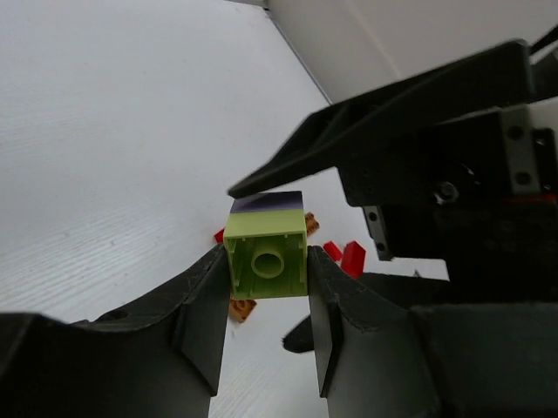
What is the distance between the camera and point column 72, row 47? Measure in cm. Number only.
41.1
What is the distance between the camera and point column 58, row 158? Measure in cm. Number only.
34.2
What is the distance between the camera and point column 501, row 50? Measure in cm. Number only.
11.9
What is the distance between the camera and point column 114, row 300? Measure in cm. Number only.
32.0
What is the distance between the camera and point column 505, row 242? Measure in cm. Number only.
15.5
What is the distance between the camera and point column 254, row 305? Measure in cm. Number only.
40.8
